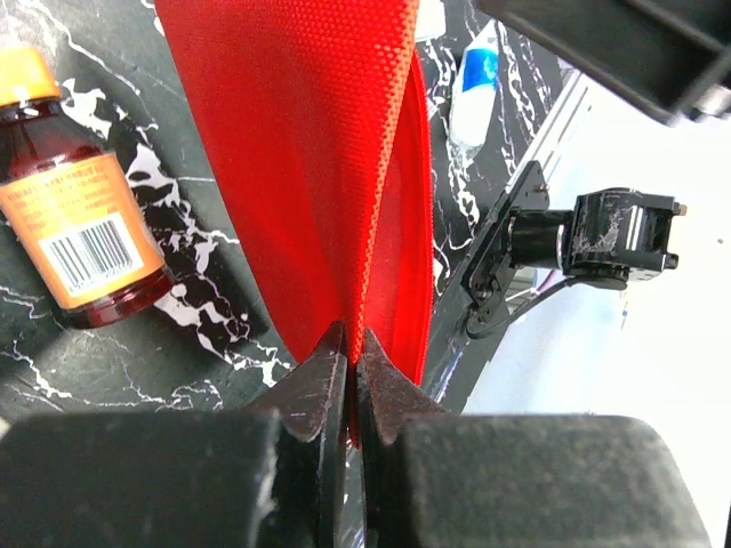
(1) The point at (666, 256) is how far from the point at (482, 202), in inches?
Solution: ~6.5 inches
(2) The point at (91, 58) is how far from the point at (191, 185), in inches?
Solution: ~2.7 inches
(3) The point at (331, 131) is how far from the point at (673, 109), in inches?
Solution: ~5.2 inches
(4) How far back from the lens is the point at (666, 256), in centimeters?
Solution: ~36.7 centimeters
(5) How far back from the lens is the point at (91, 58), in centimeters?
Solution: ~19.2 centimeters
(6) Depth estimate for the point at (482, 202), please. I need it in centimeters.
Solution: ~44.9 centimeters
